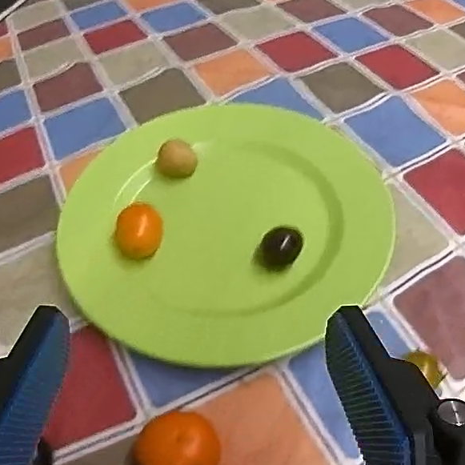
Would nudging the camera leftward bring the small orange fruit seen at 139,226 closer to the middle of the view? yes
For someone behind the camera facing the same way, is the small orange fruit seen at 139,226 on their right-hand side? no
